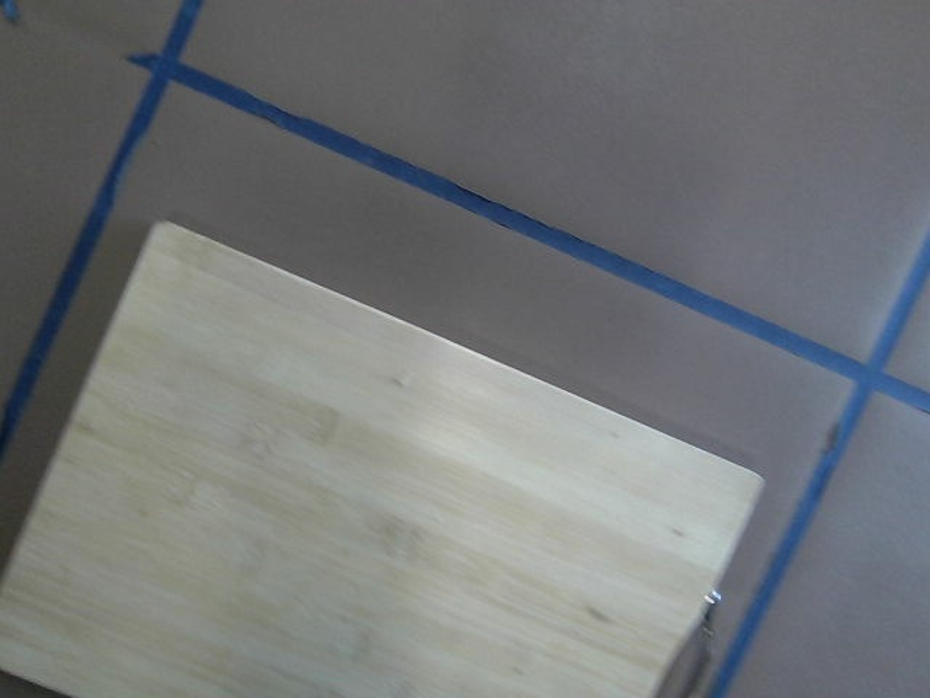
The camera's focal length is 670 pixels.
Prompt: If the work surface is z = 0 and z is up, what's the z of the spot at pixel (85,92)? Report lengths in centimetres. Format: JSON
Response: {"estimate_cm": 0.0}

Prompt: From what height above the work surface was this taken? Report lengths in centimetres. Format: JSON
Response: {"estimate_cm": 34.6}

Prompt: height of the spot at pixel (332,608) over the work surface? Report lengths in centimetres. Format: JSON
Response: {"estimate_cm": 1.5}

